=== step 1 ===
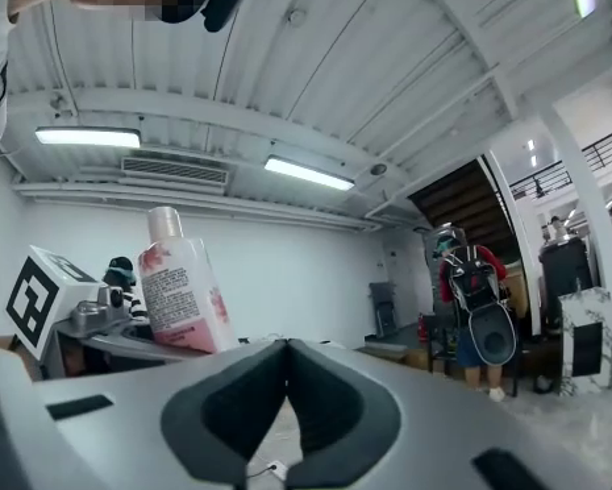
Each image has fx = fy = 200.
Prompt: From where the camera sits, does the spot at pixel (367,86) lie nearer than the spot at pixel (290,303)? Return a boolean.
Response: true

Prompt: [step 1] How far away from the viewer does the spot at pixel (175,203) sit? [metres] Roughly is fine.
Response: Along the camera's viewing axis, the spot at pixel (175,203) is 2.4 m out.

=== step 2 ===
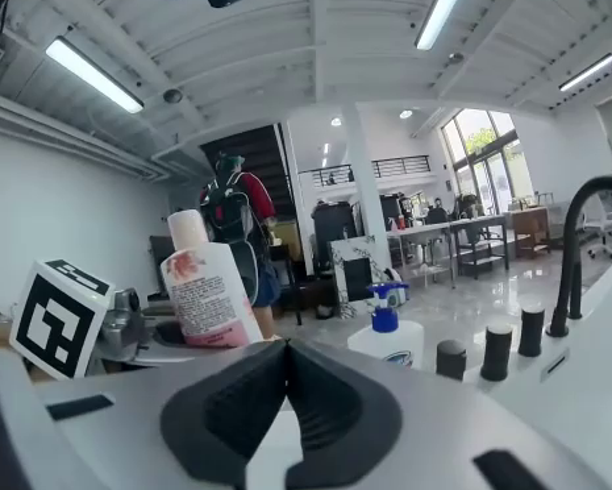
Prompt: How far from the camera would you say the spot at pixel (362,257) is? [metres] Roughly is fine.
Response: In this image, the depth of the spot at pixel (362,257) is roughly 2.1 m.

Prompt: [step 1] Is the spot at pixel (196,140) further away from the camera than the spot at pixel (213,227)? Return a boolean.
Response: false

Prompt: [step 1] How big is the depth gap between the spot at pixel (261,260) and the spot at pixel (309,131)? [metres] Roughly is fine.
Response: Along the viewing axis, the spot at pixel (261,260) lies beyond the spot at pixel (309,131) by 1.2 m.

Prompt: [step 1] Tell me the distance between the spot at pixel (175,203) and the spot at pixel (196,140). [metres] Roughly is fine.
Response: Taking depth into account, the spot at pixel (175,203) and the spot at pixel (196,140) are 1.0 m apart.

